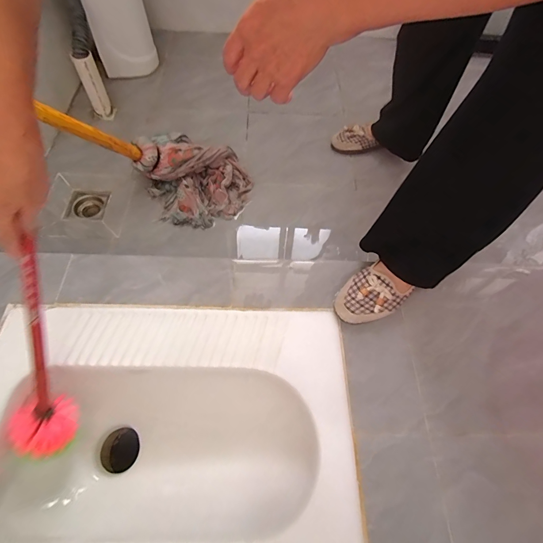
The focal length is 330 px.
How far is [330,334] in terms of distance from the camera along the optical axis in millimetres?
551

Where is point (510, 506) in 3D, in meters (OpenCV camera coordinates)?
(0.327, 0.322, 0.446)

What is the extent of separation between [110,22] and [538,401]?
1414 mm

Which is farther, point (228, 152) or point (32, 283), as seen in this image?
point (228, 152)

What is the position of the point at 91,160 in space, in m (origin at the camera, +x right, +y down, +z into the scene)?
(-0.508, -0.313, 0.918)

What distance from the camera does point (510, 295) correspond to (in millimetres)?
592

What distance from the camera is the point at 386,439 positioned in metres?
0.47

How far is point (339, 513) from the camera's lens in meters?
0.43

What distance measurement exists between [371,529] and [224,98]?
1141 mm

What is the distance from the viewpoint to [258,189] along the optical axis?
33.79 inches

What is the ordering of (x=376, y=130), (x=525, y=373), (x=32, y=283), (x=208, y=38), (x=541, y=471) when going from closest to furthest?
(x=32, y=283), (x=541, y=471), (x=525, y=373), (x=376, y=130), (x=208, y=38)

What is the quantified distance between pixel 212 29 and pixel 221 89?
38.0 centimetres

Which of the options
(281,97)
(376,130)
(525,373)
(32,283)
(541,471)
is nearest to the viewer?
(281,97)

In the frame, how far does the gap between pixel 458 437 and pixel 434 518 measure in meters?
0.11

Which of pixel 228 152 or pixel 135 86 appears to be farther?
pixel 135 86

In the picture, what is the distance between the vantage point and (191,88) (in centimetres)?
109.4

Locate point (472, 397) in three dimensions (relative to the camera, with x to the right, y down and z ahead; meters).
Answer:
(0.313, 0.196, 0.506)

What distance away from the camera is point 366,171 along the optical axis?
0.92 metres

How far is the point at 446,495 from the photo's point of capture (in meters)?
0.44

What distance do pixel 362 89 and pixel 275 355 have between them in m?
0.95

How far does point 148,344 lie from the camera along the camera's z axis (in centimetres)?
53.2

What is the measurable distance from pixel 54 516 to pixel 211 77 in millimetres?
1221
